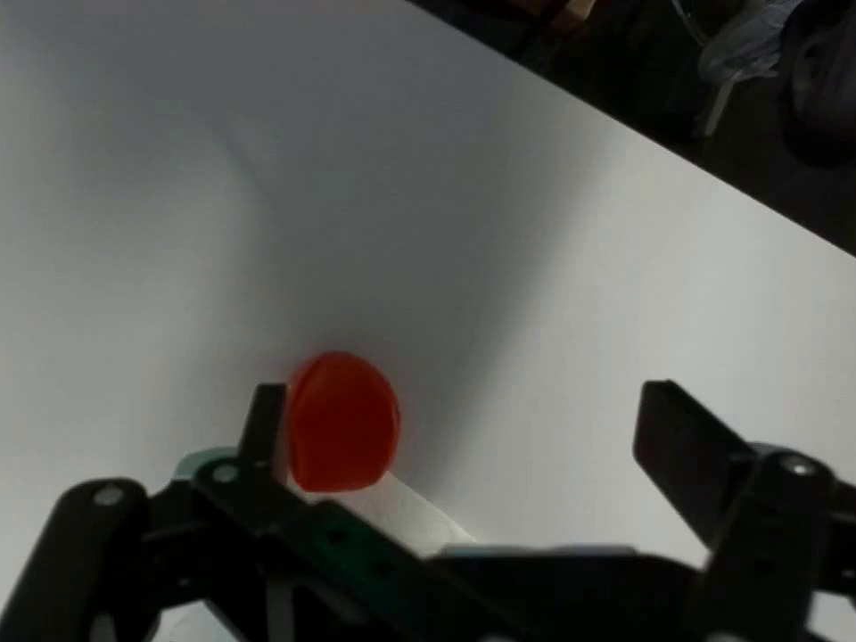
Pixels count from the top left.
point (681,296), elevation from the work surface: 0.000 meters
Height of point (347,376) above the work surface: 0.027 meters
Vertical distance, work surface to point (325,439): 0.038 meters
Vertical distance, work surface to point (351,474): 0.038 meters
